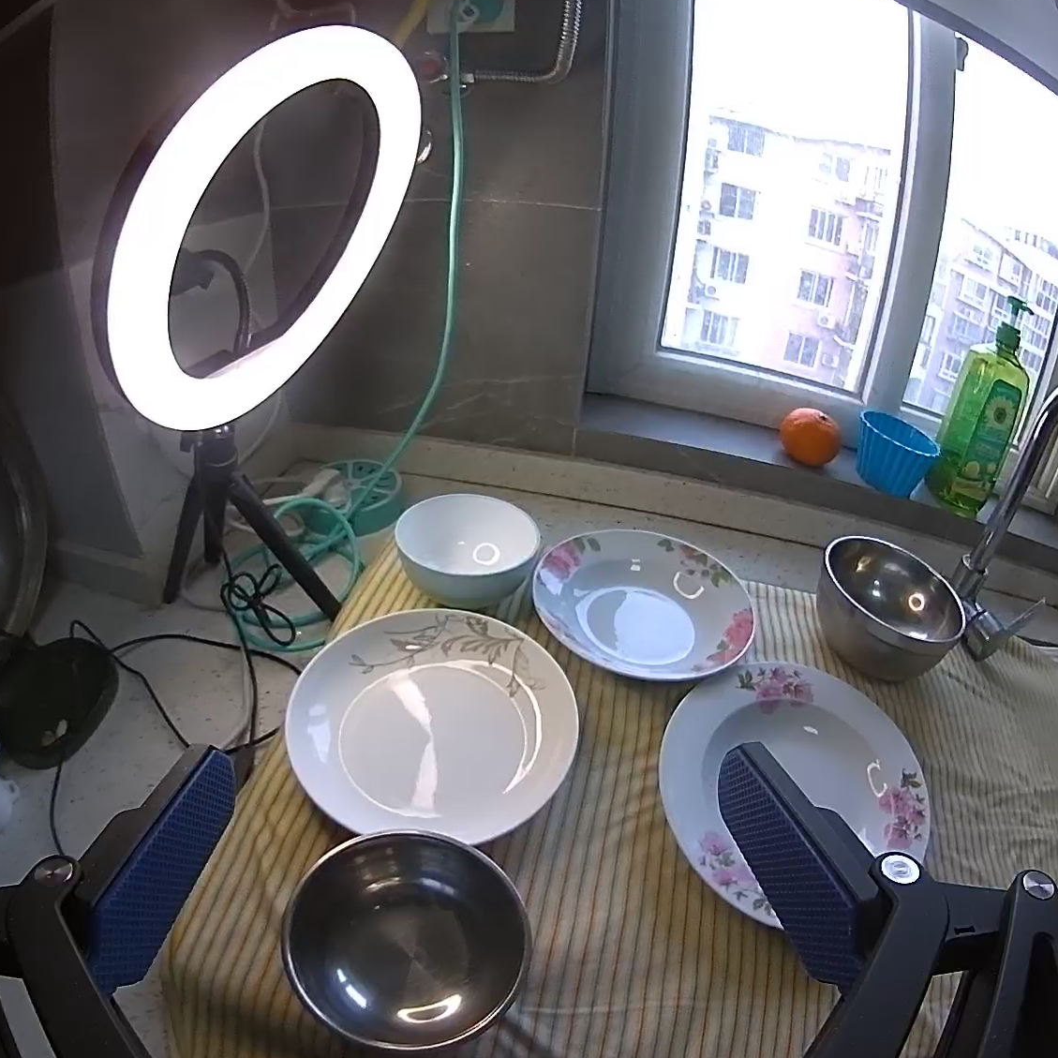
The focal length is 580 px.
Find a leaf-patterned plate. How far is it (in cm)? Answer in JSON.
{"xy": [431, 727], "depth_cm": 36.8}
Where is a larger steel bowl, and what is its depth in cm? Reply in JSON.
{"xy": [890, 605], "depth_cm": 42.0}
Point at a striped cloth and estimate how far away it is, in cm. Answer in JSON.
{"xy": [612, 969], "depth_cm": 24.8}
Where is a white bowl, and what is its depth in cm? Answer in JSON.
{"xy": [467, 538], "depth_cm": 47.1}
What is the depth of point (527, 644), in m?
0.39
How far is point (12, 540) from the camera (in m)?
0.43
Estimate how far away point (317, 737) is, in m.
0.34
